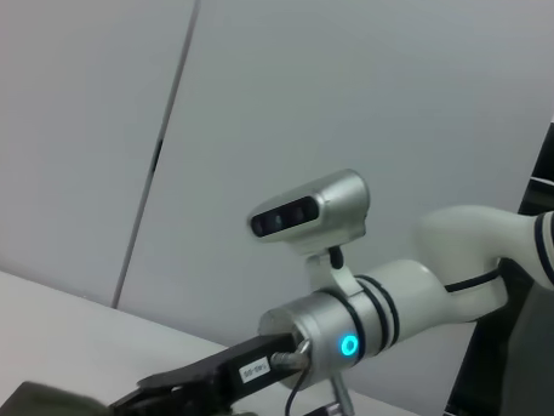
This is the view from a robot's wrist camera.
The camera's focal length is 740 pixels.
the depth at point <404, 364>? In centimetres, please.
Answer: Roughly 81.4 centimetres.
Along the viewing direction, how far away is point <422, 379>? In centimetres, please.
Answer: Roughly 81.5 centimetres.
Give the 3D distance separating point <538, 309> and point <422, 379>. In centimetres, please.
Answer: Roughly 41.0 centimetres.
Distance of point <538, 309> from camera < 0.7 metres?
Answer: No.
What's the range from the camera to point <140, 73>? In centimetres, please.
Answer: Roughly 78.2 centimetres.
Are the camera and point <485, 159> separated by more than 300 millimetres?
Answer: Yes.
